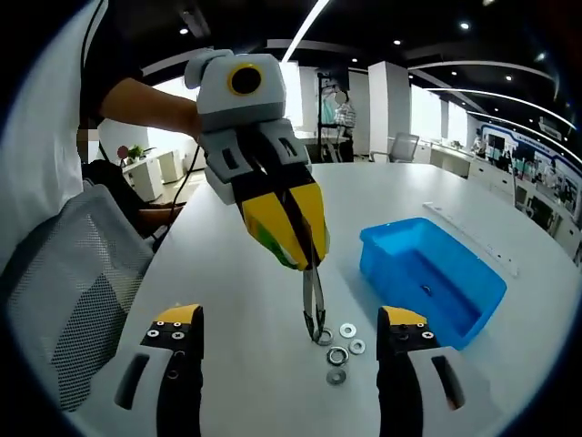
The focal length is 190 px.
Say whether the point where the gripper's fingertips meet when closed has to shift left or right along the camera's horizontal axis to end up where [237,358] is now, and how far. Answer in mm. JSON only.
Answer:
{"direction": "left", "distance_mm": 51}

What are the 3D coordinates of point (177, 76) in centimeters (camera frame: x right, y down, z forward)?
(-265.8, -338.6, 288.6)

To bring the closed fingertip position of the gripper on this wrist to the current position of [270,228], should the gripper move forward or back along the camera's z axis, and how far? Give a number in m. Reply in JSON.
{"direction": "back", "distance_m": 0.025}

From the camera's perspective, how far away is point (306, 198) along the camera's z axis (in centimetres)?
11.5

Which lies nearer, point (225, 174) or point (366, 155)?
point (225, 174)

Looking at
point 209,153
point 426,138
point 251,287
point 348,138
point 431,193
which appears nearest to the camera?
point 209,153

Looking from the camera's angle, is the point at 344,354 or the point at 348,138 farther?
the point at 348,138

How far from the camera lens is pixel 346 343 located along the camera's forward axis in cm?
14.2

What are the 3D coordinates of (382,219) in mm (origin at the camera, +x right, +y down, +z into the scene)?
(170, -5, 334)

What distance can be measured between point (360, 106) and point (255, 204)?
4842 mm

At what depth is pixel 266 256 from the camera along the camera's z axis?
0.850ft

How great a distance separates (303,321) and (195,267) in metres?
0.164

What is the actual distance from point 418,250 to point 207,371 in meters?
0.299

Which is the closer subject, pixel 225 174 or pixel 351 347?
pixel 225 174

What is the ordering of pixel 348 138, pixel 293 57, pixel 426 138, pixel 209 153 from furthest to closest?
1. pixel 426 138
2. pixel 293 57
3. pixel 348 138
4. pixel 209 153

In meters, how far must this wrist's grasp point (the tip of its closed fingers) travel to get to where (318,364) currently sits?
0.059

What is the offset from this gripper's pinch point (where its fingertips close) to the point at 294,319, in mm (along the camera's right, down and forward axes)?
(-2, 32, 45)

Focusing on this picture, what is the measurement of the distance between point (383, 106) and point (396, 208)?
4078mm

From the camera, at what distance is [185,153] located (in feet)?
12.440

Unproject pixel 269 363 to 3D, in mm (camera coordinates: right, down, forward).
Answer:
(-19, 118, 128)

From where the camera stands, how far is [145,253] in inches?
9.67

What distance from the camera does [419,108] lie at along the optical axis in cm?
347.4

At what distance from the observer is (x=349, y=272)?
0.224 m

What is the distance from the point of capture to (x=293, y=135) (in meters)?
0.149

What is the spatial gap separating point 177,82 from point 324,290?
505.7cm

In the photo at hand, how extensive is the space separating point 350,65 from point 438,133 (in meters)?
2.996

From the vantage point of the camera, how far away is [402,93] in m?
2.965
